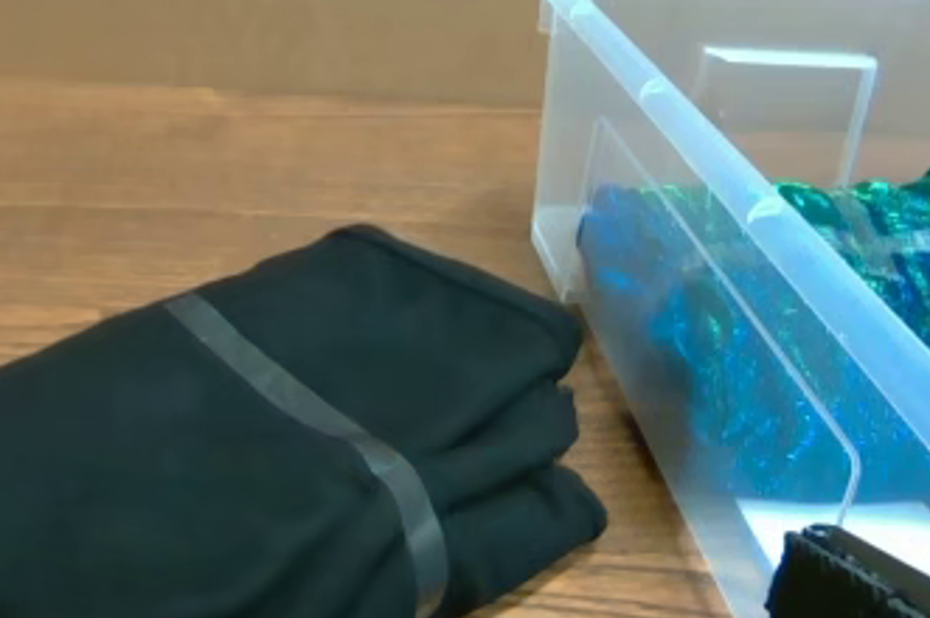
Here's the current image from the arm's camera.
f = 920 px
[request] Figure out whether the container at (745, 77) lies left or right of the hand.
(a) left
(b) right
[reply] b
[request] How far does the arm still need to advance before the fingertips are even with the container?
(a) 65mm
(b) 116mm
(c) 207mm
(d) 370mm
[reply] d
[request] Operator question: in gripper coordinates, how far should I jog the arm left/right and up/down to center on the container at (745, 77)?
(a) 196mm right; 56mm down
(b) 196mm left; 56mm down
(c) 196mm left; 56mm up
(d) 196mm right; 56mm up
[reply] a
